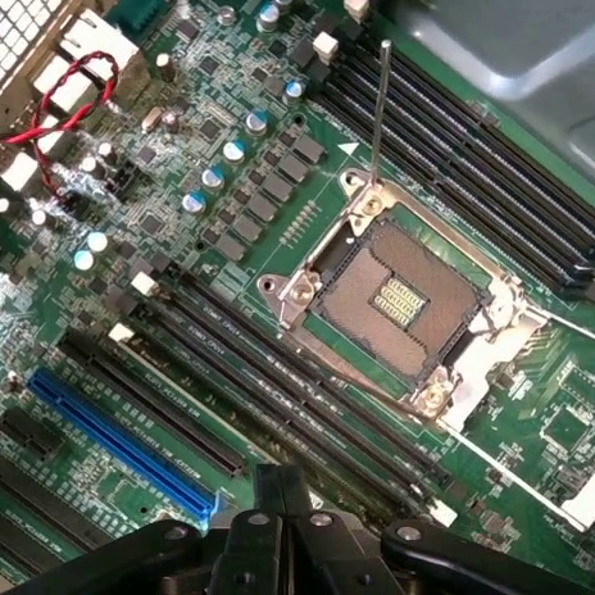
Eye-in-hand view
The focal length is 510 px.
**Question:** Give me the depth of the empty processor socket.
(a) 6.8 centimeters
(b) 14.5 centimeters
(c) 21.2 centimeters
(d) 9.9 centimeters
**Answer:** c

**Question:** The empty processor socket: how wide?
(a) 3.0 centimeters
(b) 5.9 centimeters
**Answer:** b

